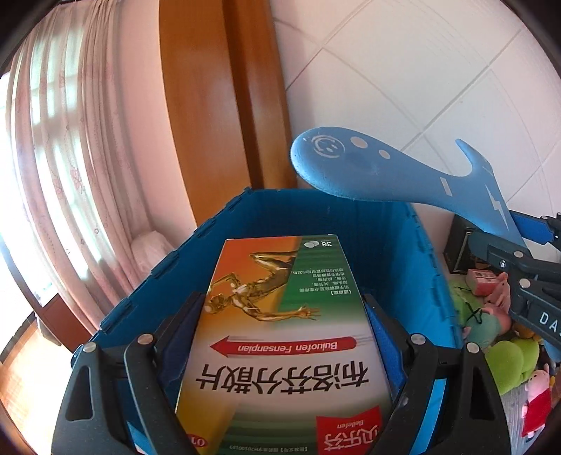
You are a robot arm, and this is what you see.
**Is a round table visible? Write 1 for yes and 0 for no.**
0

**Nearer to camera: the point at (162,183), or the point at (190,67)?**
the point at (190,67)

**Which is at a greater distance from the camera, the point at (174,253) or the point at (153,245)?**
the point at (153,245)

